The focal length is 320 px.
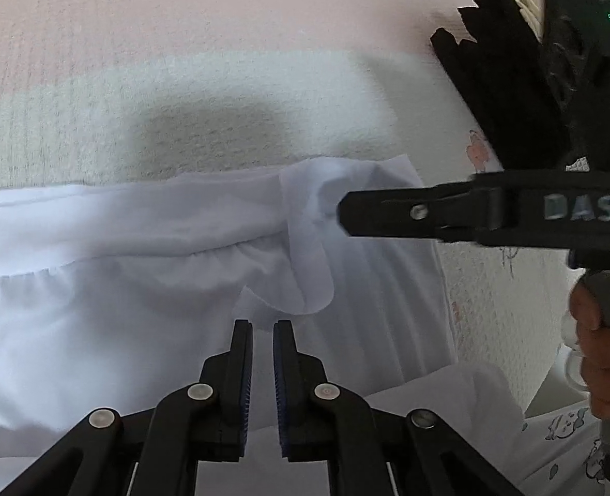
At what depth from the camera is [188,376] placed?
124 millimetres

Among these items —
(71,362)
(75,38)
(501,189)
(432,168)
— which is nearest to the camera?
(501,189)

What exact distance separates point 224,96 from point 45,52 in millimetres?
134

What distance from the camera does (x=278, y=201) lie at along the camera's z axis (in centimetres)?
16.5

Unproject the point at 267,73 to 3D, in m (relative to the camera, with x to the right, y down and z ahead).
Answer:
(-0.023, -0.121, 0.192)

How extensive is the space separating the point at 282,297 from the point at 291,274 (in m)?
0.01

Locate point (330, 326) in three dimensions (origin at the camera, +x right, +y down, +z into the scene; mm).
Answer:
(14, 41, 163)

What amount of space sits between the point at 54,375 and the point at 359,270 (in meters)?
0.17

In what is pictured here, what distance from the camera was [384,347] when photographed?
0.17 meters

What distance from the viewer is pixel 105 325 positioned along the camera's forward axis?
0.11 m

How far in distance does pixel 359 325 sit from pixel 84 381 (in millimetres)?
142

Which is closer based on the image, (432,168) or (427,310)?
(427,310)

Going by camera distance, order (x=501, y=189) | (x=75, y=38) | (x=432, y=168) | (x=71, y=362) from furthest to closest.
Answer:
(x=432, y=168), (x=75, y=38), (x=71, y=362), (x=501, y=189)

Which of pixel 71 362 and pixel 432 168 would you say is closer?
pixel 71 362

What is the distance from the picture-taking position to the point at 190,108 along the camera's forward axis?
16.0cm

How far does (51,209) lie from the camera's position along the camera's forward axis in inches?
4.35

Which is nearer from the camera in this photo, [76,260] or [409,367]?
[76,260]

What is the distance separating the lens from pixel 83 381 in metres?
0.10

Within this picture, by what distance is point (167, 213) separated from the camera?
13.7 cm

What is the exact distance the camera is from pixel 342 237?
0.18 m

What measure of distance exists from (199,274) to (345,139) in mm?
132

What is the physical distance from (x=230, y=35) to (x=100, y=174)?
0.15 meters

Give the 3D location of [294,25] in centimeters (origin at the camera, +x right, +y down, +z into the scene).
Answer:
(-0.2, -19.1, 22.1)
